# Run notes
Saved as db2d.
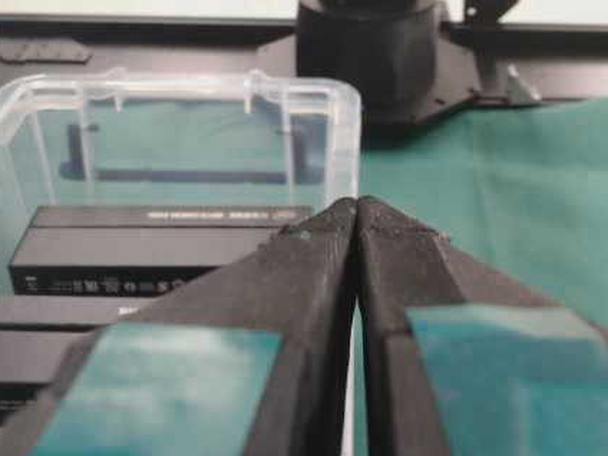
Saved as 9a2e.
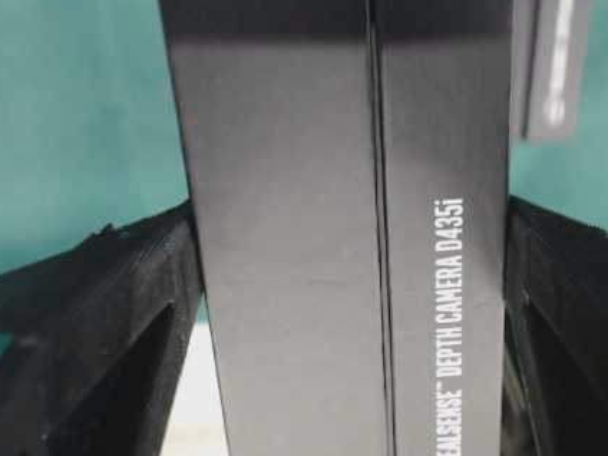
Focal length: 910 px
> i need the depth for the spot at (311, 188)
5.9 inches.
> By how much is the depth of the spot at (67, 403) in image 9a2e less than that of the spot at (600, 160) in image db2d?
23.9 inches.
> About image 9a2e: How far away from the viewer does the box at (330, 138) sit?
5.8 inches.
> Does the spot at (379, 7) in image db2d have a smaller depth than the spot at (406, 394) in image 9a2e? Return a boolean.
False
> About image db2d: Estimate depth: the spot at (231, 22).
34.8 inches.
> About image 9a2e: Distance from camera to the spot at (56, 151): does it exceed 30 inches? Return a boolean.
False
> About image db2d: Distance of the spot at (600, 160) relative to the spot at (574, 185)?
1.5 inches.
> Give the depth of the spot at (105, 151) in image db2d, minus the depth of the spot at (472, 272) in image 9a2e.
14.1 inches.
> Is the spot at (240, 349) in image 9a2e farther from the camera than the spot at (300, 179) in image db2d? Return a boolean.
False
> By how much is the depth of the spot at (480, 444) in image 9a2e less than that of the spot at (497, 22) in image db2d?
27.7 inches.
